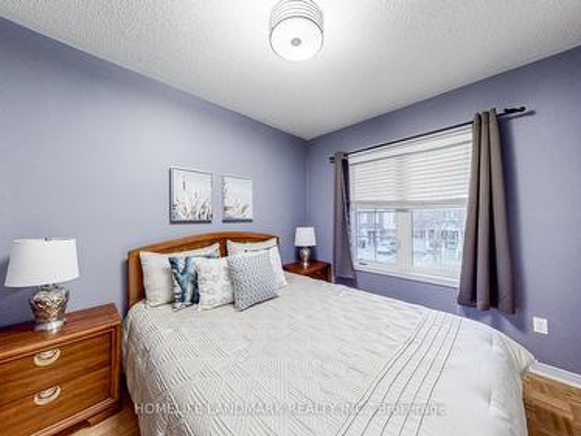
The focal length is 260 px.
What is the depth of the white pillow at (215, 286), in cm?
184.2
